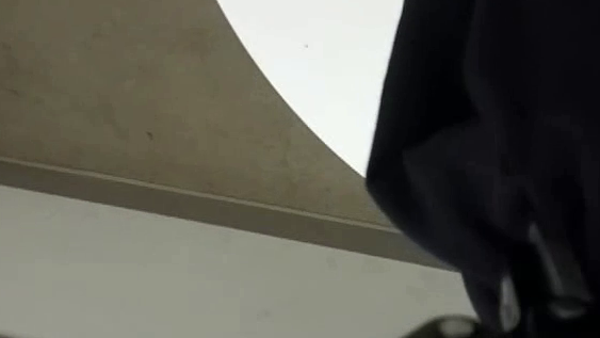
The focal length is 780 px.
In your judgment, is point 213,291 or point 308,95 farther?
point 213,291

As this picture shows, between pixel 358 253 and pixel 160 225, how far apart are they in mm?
582

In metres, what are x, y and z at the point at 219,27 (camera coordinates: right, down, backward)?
(-0.185, -0.335, -1.915)

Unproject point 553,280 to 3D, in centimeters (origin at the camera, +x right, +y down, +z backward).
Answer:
(4.6, 2.0, -13.7)

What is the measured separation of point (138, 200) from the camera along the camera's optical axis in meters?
2.35

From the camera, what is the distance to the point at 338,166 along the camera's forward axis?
205.0 centimetres

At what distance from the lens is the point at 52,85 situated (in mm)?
2298

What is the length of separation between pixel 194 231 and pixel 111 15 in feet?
1.99

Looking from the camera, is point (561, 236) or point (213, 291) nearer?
point (561, 236)

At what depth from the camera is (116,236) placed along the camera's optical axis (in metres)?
2.26

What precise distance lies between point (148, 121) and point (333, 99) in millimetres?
1486

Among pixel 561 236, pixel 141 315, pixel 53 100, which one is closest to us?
pixel 561 236

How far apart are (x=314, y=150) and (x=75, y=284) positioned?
0.71 meters

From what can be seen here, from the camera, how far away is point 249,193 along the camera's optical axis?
2.26 meters

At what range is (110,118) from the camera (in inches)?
90.53

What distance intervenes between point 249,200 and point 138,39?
0.54 meters

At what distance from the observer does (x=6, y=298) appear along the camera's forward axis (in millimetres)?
2147

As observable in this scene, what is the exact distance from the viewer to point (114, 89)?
2.21 meters

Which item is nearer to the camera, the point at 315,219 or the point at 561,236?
the point at 561,236

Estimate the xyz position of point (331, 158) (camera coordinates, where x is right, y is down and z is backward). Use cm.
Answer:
(8.6, -2.7, -204.1)

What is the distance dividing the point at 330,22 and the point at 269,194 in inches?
58.81

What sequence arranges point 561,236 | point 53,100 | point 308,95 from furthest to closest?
point 53,100 → point 308,95 → point 561,236

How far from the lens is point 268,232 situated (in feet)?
7.11
